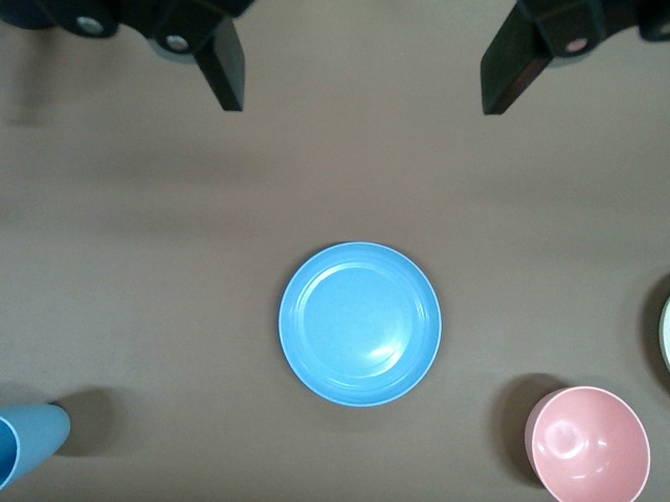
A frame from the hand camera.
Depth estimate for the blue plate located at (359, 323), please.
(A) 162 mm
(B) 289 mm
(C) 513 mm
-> (C) 513 mm
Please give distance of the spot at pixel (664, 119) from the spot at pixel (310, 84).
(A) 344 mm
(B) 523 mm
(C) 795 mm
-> (B) 523 mm
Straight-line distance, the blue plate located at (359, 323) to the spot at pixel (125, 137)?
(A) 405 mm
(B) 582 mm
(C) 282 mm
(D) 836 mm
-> (A) 405 mm
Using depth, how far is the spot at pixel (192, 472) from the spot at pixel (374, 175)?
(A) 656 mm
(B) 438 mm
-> (B) 438 mm
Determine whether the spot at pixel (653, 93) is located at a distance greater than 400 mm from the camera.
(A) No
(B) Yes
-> (B) Yes
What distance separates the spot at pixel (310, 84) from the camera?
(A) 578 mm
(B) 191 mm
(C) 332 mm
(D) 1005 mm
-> (A) 578 mm
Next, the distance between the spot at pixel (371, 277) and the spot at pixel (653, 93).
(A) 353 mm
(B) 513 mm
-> (B) 513 mm
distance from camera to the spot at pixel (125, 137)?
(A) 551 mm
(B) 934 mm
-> (A) 551 mm
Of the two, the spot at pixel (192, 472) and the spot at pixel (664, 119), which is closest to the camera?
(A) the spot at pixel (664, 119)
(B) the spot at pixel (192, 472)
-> (B) the spot at pixel (192, 472)
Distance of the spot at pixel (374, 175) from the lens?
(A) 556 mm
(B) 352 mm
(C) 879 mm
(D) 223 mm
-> (A) 556 mm
